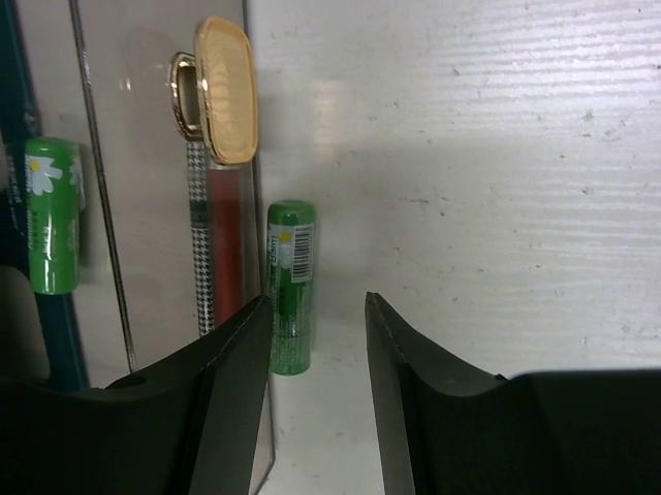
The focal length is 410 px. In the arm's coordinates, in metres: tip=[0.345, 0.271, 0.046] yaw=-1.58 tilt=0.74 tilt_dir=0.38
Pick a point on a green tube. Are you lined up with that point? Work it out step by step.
Green tube: at (290, 262)
Where the gripper would land if lowered vertically: (333, 289)
Offset right in the picture ≈ -0.011 m
Offset up in the picture ≈ 0.015 m
Picture right, in the arm's axes = (cos(yaw), sin(yaw)) = (cos(-1.58), sin(-1.58)) = (-0.009, -1.000)
Picture up, in the arm's axes = (-sin(yaw), cos(yaw)) = (1.000, -0.009)
Move = offset right × picture right + offset up × picture up = -0.011 × (-0.009, -1.000) + 0.015 × (1.000, -0.009) = (0.015, 0.011) m
New position = tip + move = (0.345, 0.271) + (0.015, 0.011) = (0.360, 0.282) m
Distance to move = √(0.015² + 0.011²) = 0.019 m
Lined up (within 0.02 m)? 0.019 < 0.02, so yes
